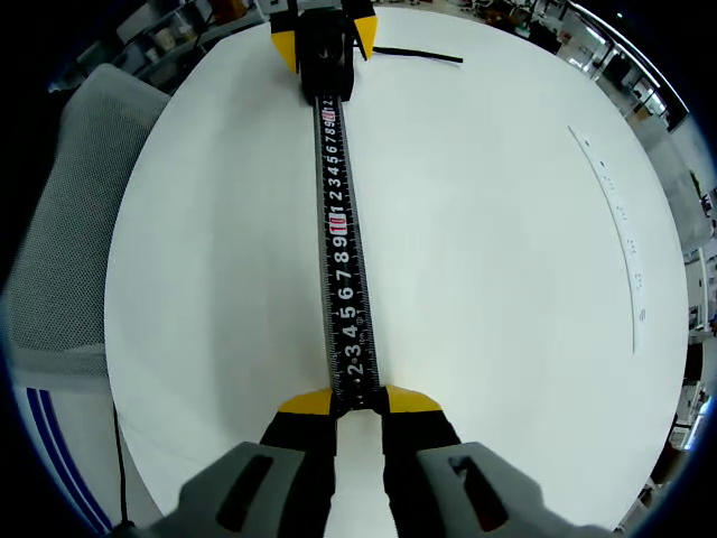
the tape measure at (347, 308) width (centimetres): 2.2
